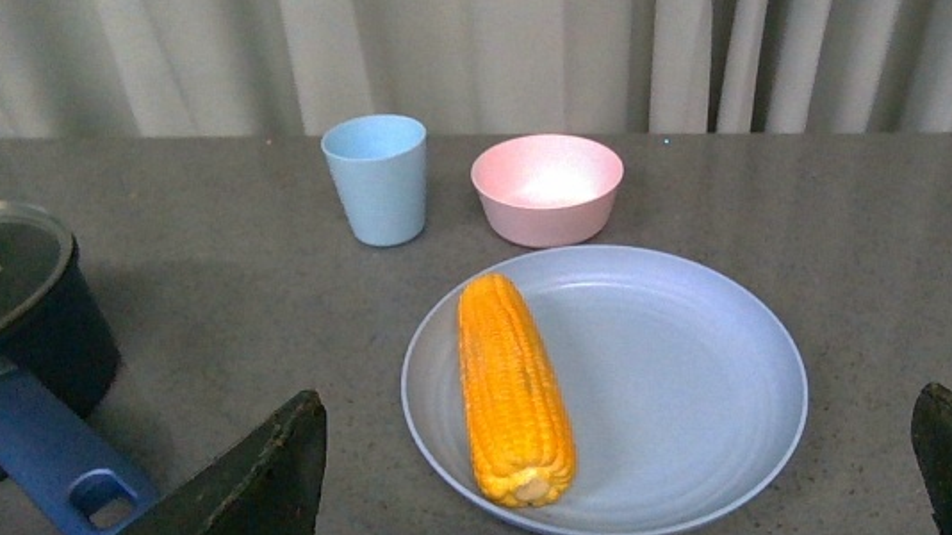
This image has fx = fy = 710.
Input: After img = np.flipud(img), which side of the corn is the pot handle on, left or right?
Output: left
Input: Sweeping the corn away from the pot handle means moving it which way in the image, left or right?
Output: right
